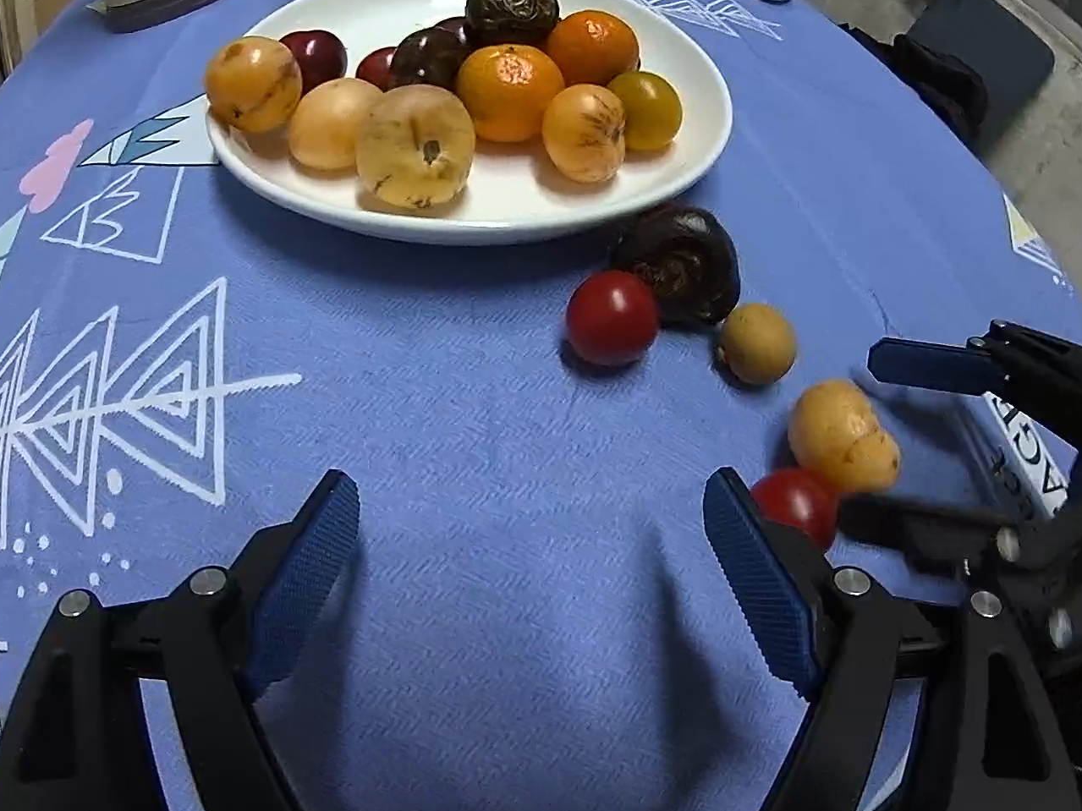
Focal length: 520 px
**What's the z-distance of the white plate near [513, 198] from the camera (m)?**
0.205

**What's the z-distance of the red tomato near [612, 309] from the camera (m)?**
0.156

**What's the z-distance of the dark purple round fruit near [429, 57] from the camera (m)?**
0.182

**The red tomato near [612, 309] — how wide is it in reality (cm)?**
2.9

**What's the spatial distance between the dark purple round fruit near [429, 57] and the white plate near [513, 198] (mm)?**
68

